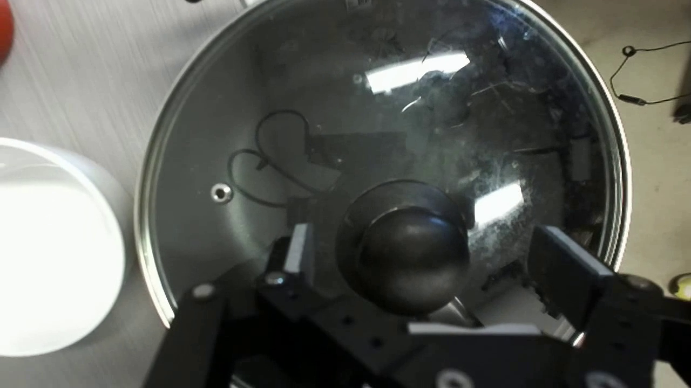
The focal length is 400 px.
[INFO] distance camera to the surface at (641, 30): 1.081 m.
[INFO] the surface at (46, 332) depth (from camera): 0.255 m.
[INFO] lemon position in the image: Lemon not visible.
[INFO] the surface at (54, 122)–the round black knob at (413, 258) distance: 0.277 m.
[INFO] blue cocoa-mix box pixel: No blue cocoa-mix box in view.
